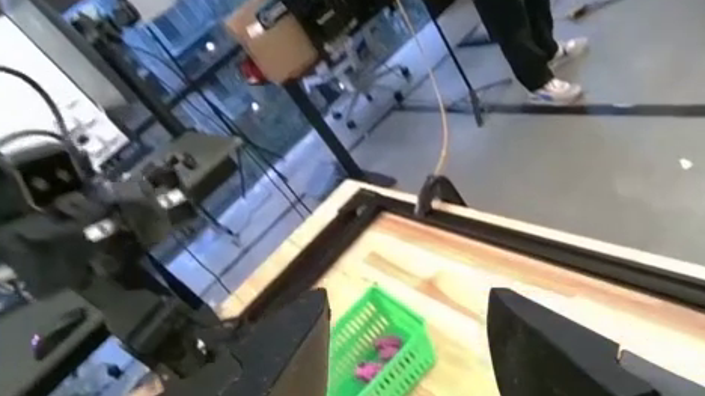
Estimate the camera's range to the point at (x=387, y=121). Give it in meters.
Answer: 3.374 m
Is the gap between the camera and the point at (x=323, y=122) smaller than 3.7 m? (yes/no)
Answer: yes
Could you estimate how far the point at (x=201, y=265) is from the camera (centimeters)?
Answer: 323.9 cm
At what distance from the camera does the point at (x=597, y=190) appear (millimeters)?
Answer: 1763 mm
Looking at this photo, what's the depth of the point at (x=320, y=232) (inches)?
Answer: 32.8 in
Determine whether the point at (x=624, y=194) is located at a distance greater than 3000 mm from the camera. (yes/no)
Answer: no
